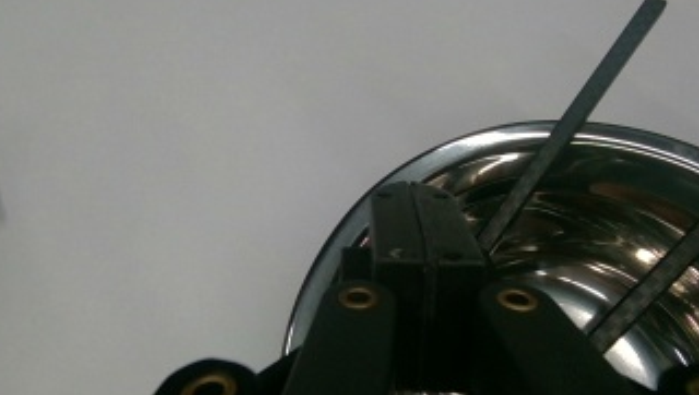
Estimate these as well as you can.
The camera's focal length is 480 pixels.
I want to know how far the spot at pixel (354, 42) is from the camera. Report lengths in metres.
Approximately 0.231 m.

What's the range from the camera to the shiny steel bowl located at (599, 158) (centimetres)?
13.1 cm from the camera.

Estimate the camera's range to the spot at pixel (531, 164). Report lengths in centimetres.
About 13.3 cm from the camera.

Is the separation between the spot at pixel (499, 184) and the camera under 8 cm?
No

